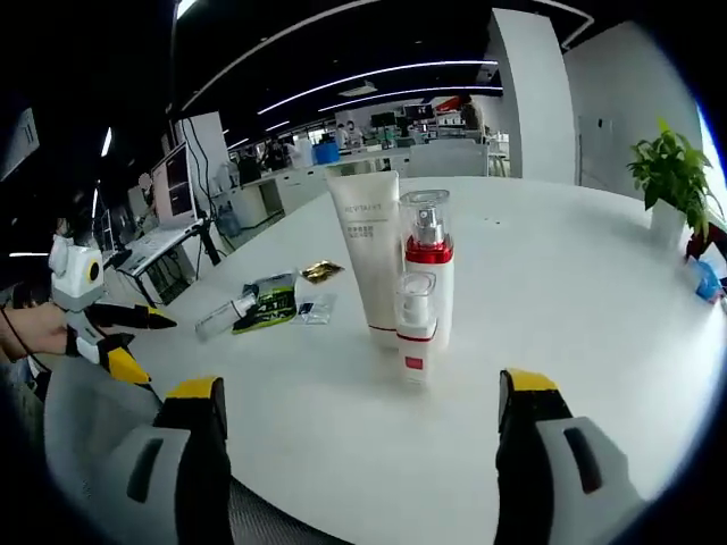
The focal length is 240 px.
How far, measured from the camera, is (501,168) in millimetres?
2222

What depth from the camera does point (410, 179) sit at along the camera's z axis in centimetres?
102.4

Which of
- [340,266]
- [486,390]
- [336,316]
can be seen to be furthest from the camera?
[340,266]

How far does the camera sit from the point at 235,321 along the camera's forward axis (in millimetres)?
351

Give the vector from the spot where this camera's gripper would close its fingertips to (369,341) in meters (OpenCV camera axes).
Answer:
(-0.002, 0.028, 0.151)

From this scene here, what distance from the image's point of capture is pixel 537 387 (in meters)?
0.070

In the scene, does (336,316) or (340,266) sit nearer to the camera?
(336,316)

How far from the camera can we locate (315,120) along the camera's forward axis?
4825 millimetres

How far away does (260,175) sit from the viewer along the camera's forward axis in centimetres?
334.5

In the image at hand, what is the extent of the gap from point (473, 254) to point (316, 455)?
0.384 m

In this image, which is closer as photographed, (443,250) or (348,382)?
(443,250)

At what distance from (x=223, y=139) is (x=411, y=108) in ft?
12.515

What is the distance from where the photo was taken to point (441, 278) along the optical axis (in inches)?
7.11

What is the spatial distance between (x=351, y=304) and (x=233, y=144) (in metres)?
6.026

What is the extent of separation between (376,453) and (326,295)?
253 mm

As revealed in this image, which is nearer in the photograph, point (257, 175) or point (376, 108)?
point (257, 175)

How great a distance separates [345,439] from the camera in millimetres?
175

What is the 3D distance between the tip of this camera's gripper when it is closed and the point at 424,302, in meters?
0.053

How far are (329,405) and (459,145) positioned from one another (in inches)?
48.10

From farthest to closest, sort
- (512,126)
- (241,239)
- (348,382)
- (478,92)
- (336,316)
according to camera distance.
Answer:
(478,92), (241,239), (512,126), (336,316), (348,382)

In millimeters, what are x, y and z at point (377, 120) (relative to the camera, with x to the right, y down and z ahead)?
(343, -3269, 4450)

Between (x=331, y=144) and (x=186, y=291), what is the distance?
105.19 inches

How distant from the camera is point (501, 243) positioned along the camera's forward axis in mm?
409

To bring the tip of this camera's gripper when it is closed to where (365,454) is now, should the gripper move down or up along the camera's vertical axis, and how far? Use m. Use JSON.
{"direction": "down", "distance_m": 0.101}

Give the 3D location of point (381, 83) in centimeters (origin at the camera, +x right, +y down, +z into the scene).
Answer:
(43.9, -429.2, 420.4)

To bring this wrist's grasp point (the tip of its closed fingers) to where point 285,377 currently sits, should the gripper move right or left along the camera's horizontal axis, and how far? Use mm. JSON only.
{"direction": "left", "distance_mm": 100}

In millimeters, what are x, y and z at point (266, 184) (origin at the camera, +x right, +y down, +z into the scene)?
(-1526, -1391, 3436)
